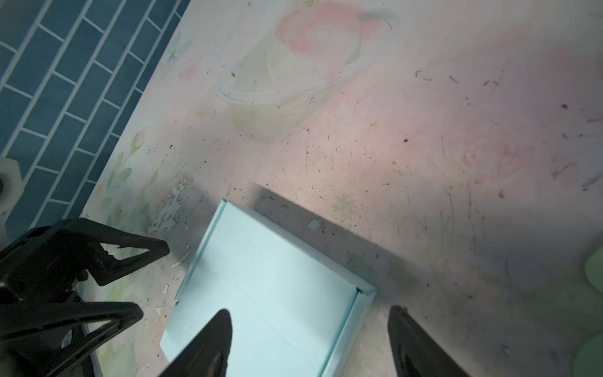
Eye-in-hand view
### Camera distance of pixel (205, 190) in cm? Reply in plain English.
The depth is 29.5 cm.

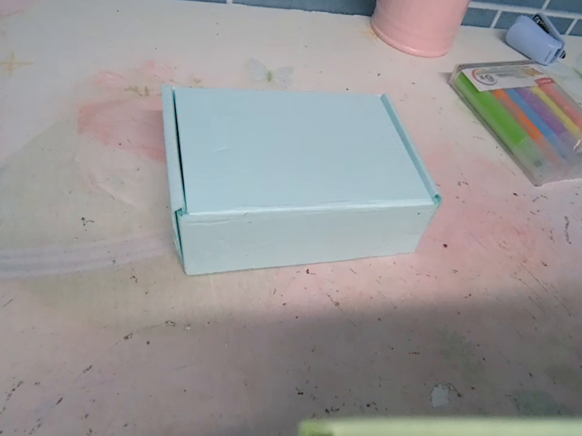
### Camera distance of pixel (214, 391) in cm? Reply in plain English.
The depth is 18.9 cm.

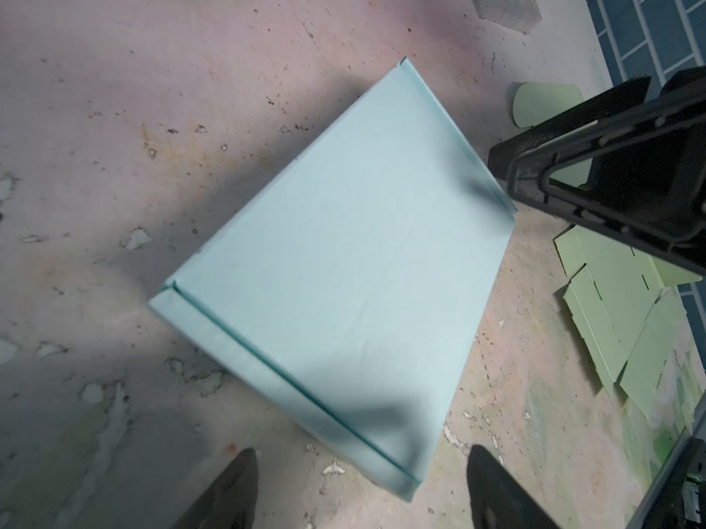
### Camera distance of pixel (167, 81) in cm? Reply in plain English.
The depth is 13.7 cm.

